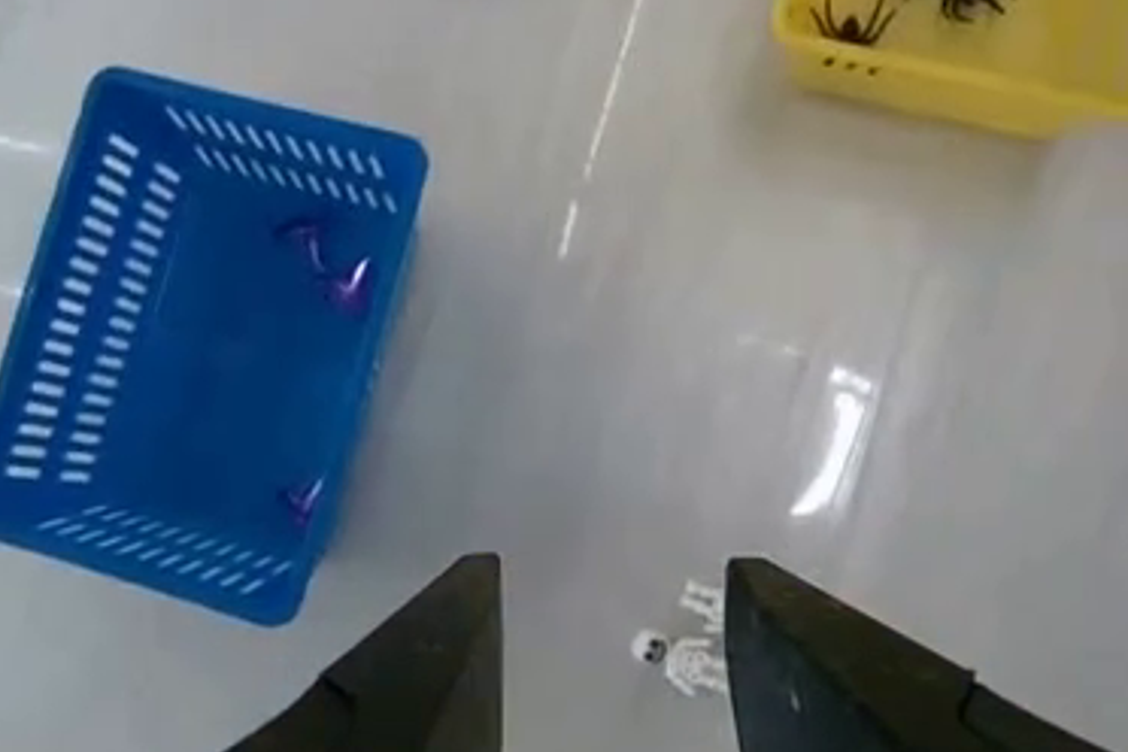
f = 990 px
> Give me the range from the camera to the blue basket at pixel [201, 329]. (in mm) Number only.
354
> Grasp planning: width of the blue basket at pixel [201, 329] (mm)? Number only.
115
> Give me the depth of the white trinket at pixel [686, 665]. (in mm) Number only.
328
